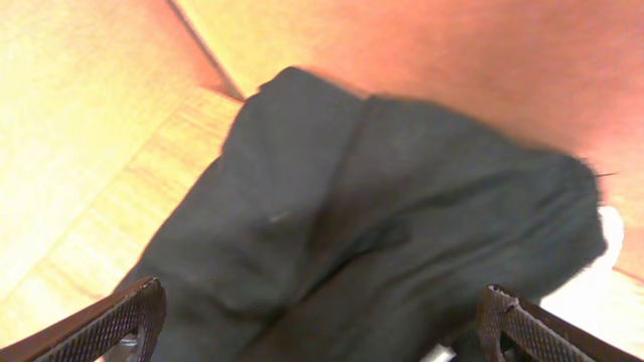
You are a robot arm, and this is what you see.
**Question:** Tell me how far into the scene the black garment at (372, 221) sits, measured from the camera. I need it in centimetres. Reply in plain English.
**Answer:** The camera is separated from the black garment at (372, 221) by 14.4 centimeters.

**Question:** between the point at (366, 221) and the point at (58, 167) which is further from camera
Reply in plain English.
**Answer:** Comparing the point at (58, 167) and the point at (366, 221), the more distant object is the point at (58, 167).

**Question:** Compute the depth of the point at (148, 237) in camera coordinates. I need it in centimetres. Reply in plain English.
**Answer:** Relative to the camera, the point at (148, 237) sits at a depth of 34.4 centimeters.

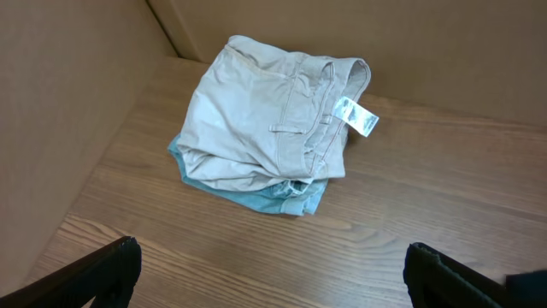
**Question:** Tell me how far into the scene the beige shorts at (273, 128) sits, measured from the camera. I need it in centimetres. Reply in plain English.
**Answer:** The camera is separated from the beige shorts at (273, 128) by 41.7 centimeters.

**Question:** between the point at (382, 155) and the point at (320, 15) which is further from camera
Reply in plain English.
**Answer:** Comparing the point at (320, 15) and the point at (382, 155), the more distant object is the point at (382, 155).

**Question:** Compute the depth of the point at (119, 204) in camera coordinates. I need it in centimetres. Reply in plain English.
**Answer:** Relative to the camera, the point at (119, 204) sits at a depth of 47.9 centimeters.

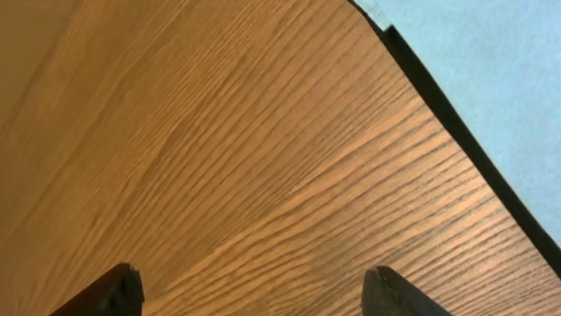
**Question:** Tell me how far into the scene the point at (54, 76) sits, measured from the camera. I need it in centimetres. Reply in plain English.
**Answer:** The camera is separated from the point at (54, 76) by 55.5 centimeters.

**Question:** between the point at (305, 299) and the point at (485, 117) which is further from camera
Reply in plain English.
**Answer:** Comparing the point at (485, 117) and the point at (305, 299), the more distant object is the point at (305, 299).

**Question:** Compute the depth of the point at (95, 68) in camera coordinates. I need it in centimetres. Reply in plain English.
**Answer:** Relative to the camera, the point at (95, 68) sits at a depth of 49.4 centimeters.

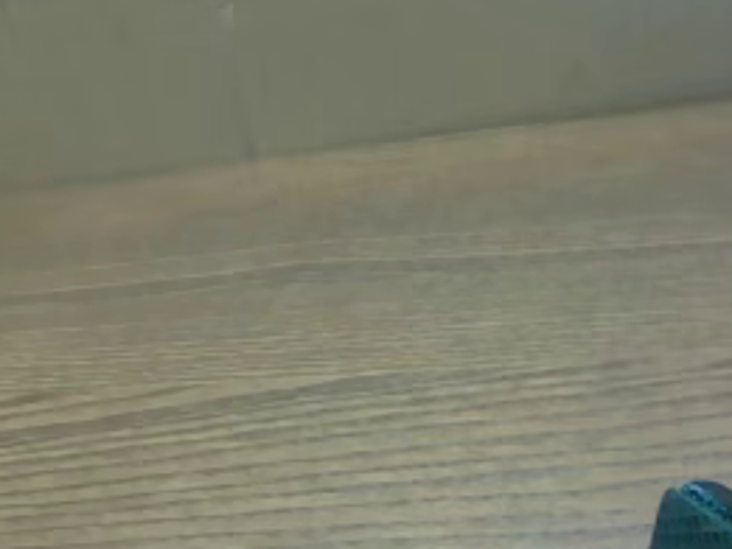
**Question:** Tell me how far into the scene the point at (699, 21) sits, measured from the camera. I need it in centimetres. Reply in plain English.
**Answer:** The camera is separated from the point at (699, 21) by 58.5 centimeters.

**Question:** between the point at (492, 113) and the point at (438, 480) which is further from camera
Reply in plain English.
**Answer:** Comparing the point at (438, 480) and the point at (492, 113), the more distant object is the point at (492, 113).

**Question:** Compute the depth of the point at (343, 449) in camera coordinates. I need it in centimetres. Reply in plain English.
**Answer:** Relative to the camera, the point at (343, 449) sits at a depth of 37.7 centimeters.

